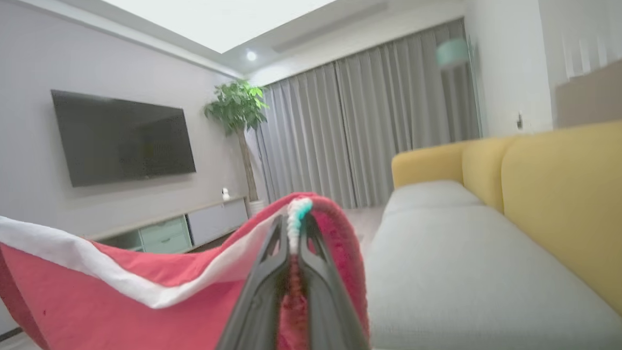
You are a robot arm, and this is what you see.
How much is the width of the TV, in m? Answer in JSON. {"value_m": 0.72}
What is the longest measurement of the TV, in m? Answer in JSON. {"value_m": 1.18}
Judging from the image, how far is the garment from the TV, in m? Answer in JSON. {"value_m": 2.60}
